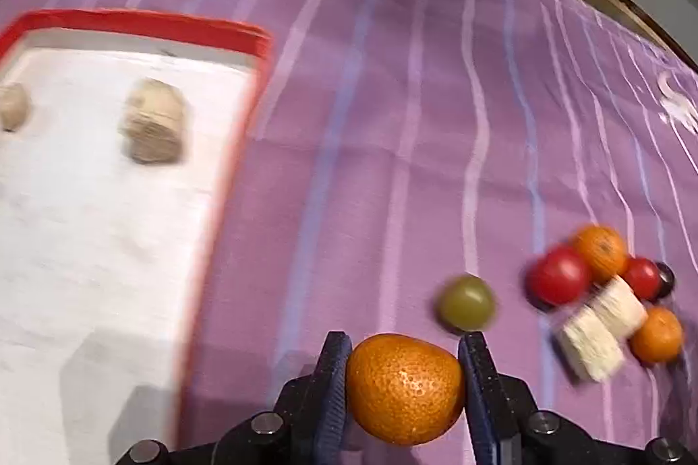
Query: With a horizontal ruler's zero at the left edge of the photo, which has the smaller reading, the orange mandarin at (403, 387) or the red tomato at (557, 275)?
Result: The orange mandarin
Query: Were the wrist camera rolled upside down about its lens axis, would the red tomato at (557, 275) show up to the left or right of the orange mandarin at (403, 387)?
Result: Left
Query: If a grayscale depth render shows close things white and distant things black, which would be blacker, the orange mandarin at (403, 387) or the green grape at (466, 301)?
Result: The green grape
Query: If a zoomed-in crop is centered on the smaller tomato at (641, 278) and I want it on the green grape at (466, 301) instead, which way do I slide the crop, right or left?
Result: Left
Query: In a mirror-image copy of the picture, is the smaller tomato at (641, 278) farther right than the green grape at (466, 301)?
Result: No
